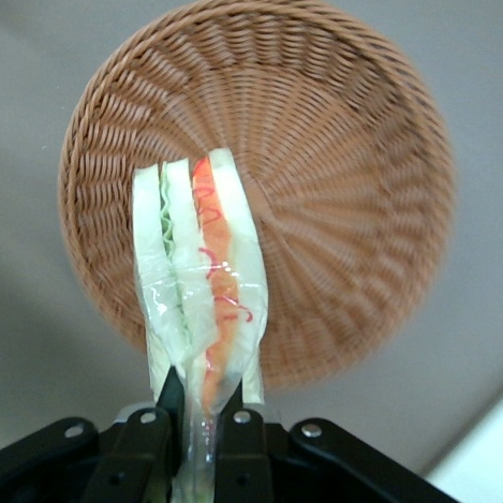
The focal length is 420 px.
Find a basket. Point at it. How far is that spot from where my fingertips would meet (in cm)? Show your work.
Where the fingertips would meet: at (208, 384), depth ≈ 16.3 cm
Basket: at (327, 119), depth ≈ 32.8 cm
Ahead = object depth − fingertip depth = 32.8 − 16.3 = 16.5 cm
Right of the fingertips ≈ 8.2 cm
Down from the fingertips ≈ -15.6 cm
Straight-line distance = √(ahead² + right² + down²) = √(16.5² + 8.2² + (-15.6)²) = 24.1 cm
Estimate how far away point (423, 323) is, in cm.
36.8
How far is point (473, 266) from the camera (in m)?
0.355
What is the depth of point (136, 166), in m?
0.351
